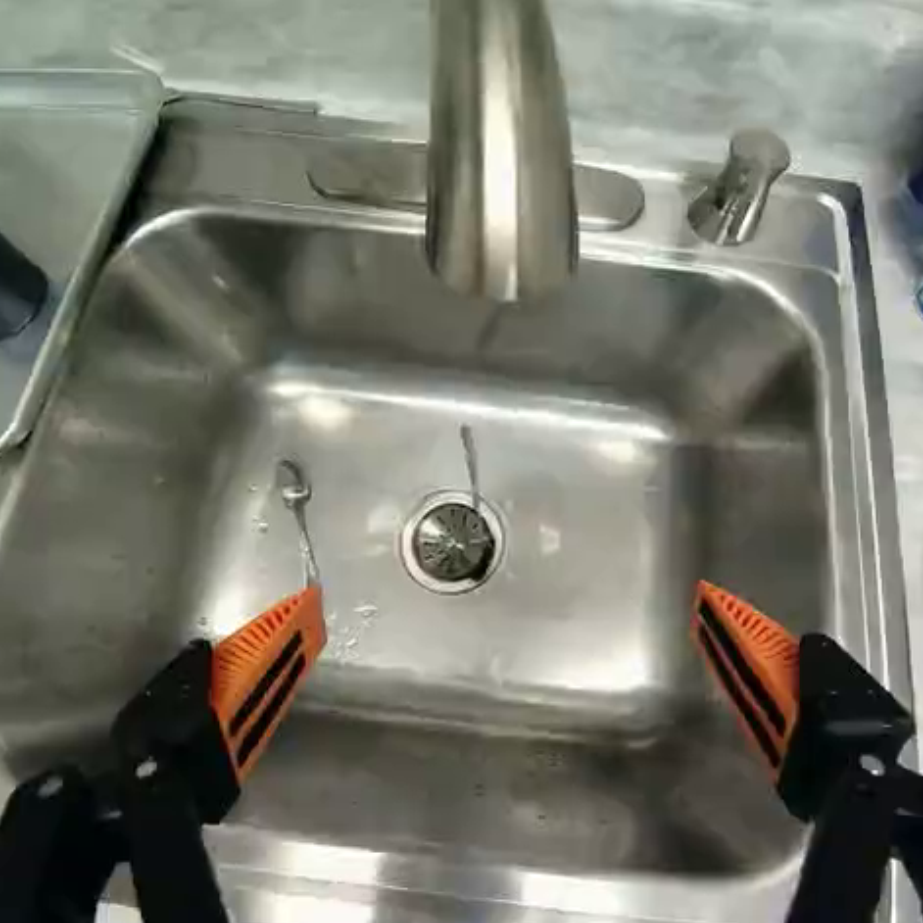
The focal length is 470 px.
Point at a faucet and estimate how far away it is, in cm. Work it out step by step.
Pixel: (500, 204)
Edge pixels: (428, 150), (571, 150)
Size in pixels = 571 - 428 = 143 px
True size ≈ 4.5 cm
Distance = focal length × true size / size in pixels = 470 × 4.5 / 143 = 14.8 cm
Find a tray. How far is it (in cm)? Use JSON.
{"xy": [40, 147], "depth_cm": 36.8}
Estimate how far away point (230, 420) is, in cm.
48.5
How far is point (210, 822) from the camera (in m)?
0.117
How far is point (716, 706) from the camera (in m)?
0.375
